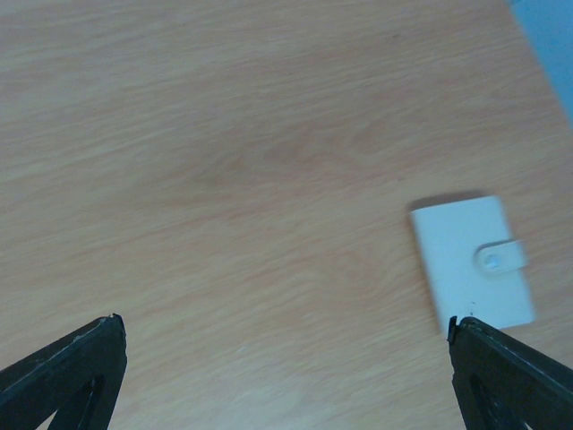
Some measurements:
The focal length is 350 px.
**Question:** Estimate depth: the point at (68, 350). In mm, please.
**Answer:** Approx. 73mm.

**Question:** How far away from the viewer does the point at (555, 374) sit? In mm, please.
**Answer:** Approx. 65mm.

**Question:** Say the depth of the point at (458, 360). In mm, please.
**Answer:** Approx. 88mm.

**Question:** From the point at (458, 360), how far is the point at (266, 226)? In mm, please.
**Answer:** Approx. 217mm.

**Question:** How far from the camera would you say the point at (146, 76) is? In mm, please.
**Answer:** Approx. 322mm.

**Question:** How far back from the lens is the point at (298, 161)? In mm, please.
**Answer:** Approx. 310mm.

**Question:** Say whether the point at (266, 226) is located less than 700mm from the camera that shot this. Return a boolean.
**Answer:** True

